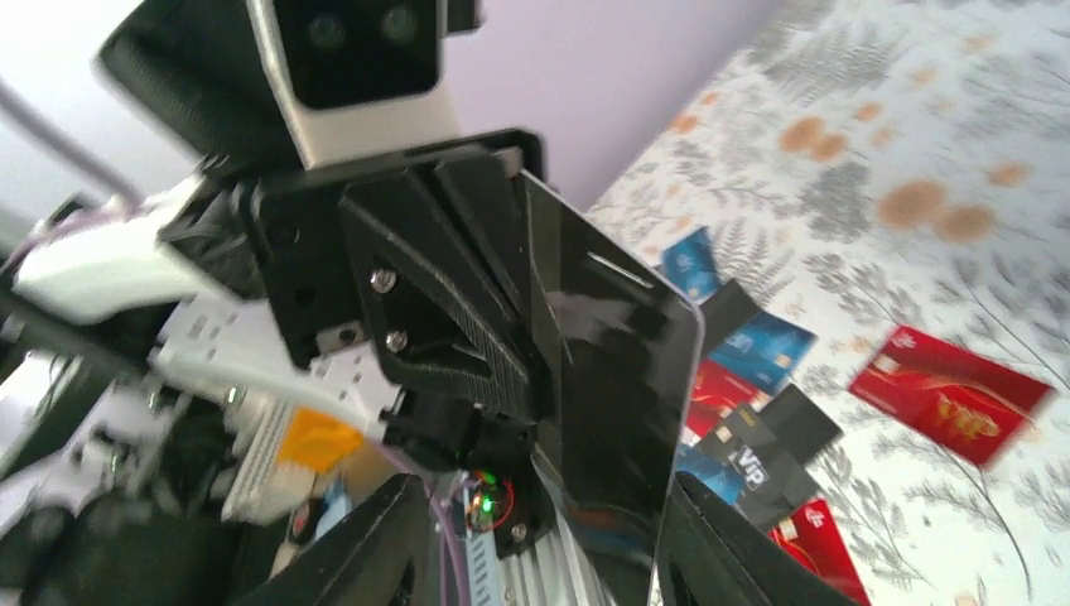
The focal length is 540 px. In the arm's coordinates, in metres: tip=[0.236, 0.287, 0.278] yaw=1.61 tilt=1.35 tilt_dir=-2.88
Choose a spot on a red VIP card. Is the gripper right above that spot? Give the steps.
Red VIP card: at (968, 400)
Spot straight below the gripper: (615, 534)
Error right in the image ≈ 0.056 m
Error up in the image ≈ 0.136 m
Image right, in the arm's axes = (cos(yaw), sin(yaw)) = (cos(1.61), sin(1.61)) = (-0.039, 0.999)
Image up, in the arm's axes = (-sin(yaw), cos(yaw)) = (-0.999, -0.039)
Move = error right × image right + error up × image up = 0.056 × (-0.039, 0.999) + 0.136 × (-0.999, -0.039) = (-0.138, 0.051) m
Goal = tip + move = (0.236, 0.287) + (-0.138, 0.051) = (0.098, 0.338) m
Length of the move = √((-0.138)² + 0.051²) = 0.147 m
Lined up (within 0.02 m)? 0.147 ≥ 0.02, so no
